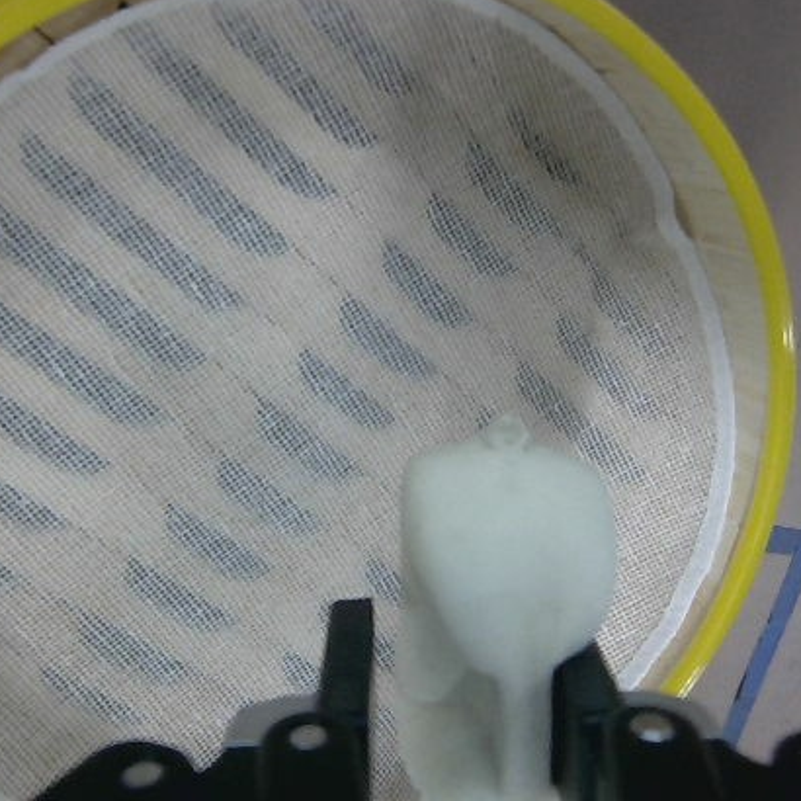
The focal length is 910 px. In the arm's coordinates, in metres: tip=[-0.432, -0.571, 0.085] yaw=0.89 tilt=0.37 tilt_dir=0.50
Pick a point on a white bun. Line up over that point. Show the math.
White bun: pixel (506, 585)
Spot straight below the gripper: (454, 660)
Gap right in the picture: about 0.006 m
Gap up in the picture: about 0.018 m
Picture right, in the arm's axes = (cos(yaw), sin(yaw)) = (cos(0.89), sin(0.89)) = (0.629, 0.777)
Picture up, in the arm's axes = (-sin(yaw), cos(yaw)) = (-0.777, 0.629)
Move = gap right * picture right + gap up * picture up = 0.006 * (0.629, 0.777) + 0.018 * (-0.777, 0.629) = (-0.010, 0.016) m
New position = tip + move = (-0.432, -0.571) + (-0.010, 0.016) = (-0.442, -0.555) m
Length of the move = sqrt((-0.010)^2 + 0.016^2) = 0.019 m
Lined up before the move (within 0.02 m)? 0.019 < 0.02, so yes
